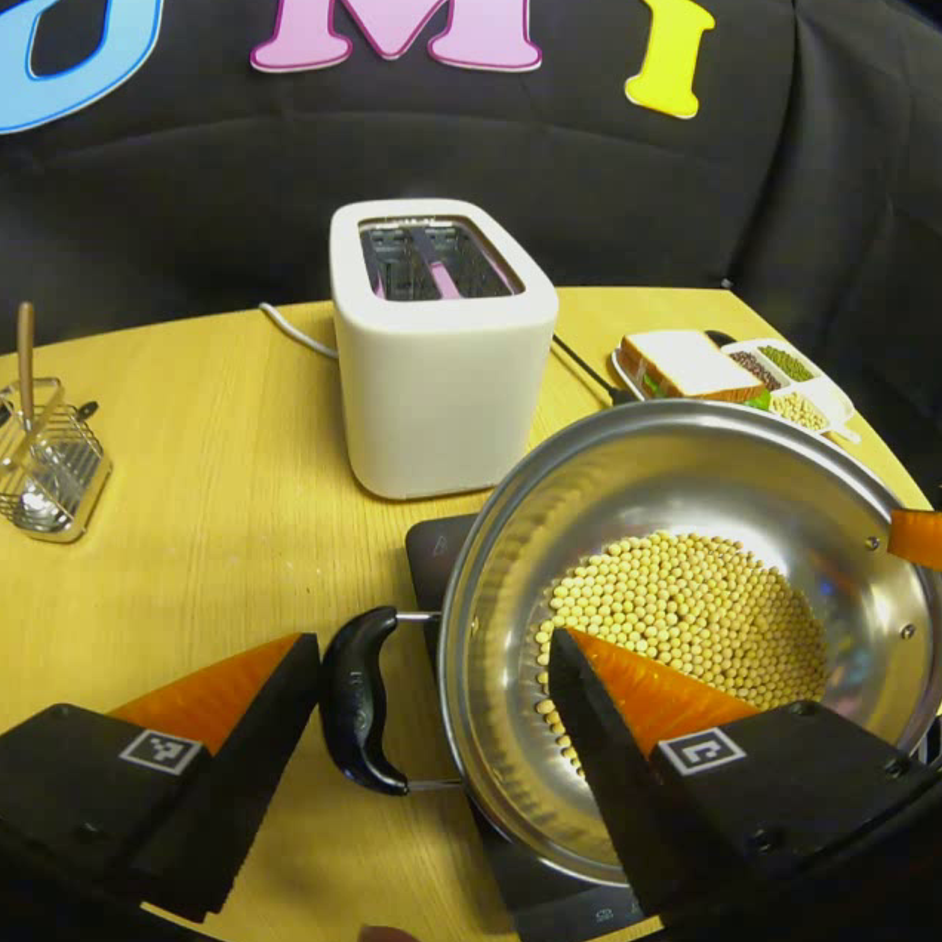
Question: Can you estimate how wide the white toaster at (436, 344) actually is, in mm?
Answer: The white toaster at (436, 344): about 113 mm.

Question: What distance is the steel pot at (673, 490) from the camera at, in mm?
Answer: I'd say 226 mm.

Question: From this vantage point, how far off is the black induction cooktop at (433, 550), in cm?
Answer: Around 24.3 cm.

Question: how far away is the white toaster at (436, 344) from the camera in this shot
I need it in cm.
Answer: 23.1 cm, roughly.

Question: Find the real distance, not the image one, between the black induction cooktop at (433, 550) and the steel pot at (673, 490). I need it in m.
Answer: approx 0.130 m

